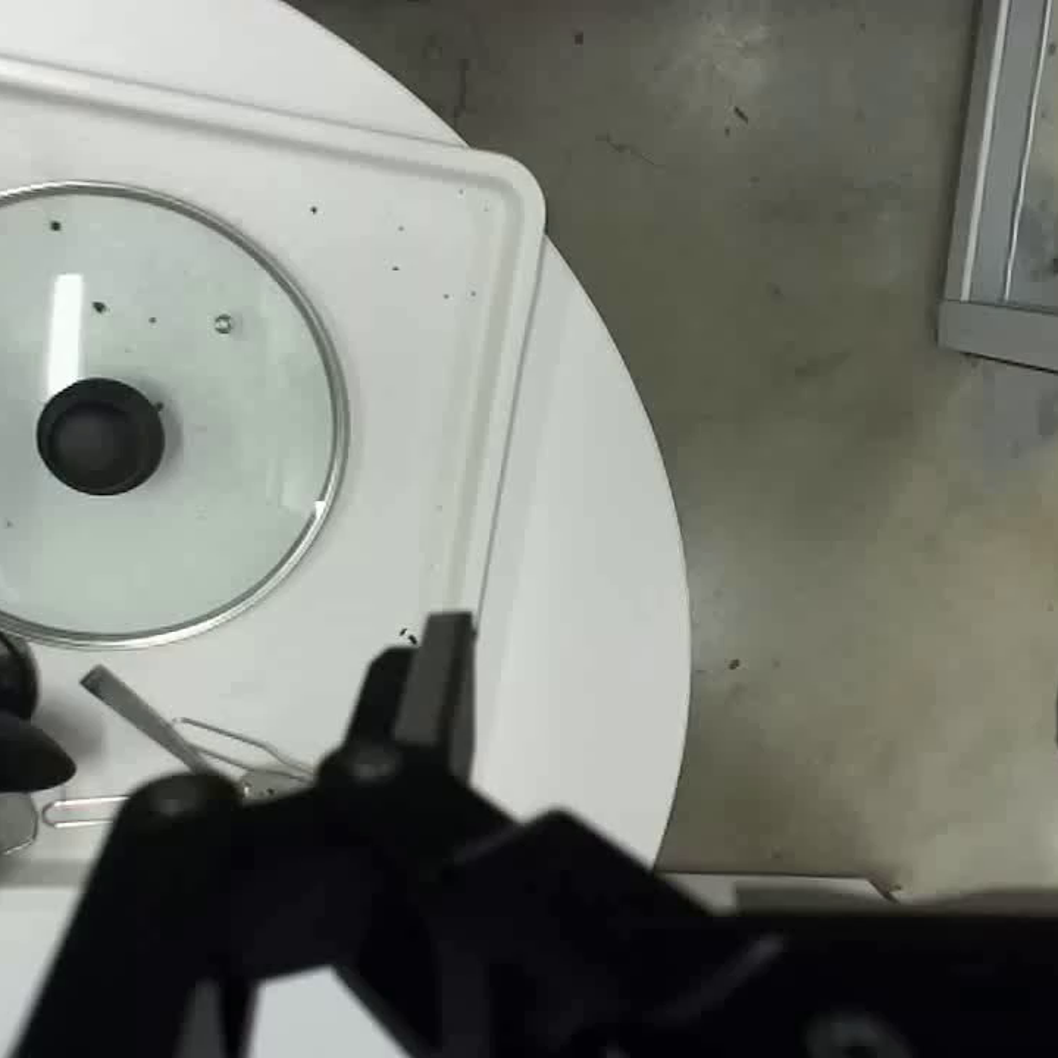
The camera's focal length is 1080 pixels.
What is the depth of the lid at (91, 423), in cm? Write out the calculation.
Physical size ≈ 24.0 cm
Edges: (85, 646), (99, 185)
Size in the image = √((99 - 85)² + (646 - 185)²) = 461 px
Depth = focal length × physical size / size in the image = 1080 × 24.0 / 461 = 56.2 cm
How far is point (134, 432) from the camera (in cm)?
50.4
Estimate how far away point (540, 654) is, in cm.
63.8
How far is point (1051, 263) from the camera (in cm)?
136.9
